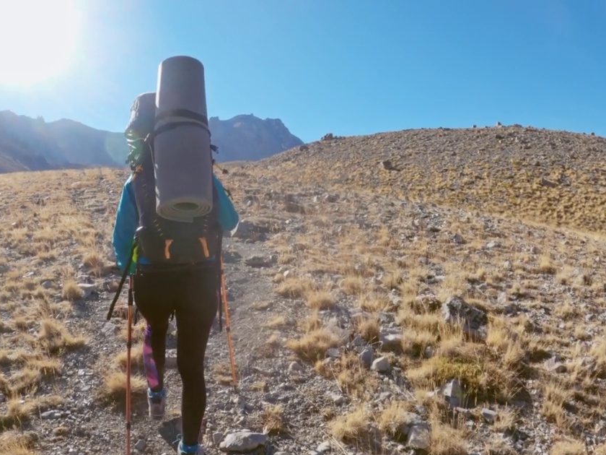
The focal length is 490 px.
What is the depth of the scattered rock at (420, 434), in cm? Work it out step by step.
Edge pixels: (418, 423), (418, 449)
True size ≈ 24.5 cm
Size in the image = 449 - 423 = 26 px
Distance from the camera = focal length * true size / size in the image = 490 * 24.5 / 26 = 461.7 cm
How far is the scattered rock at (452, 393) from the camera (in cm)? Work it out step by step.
Edge pixels: (453, 378), (453, 407)
True size ≈ 30.9 cm
Size in the image = 407 - 378 = 29 px
Distance from the camera = focal length * true size / size in the image = 490 * 30.9 / 29 = 522.1 cm
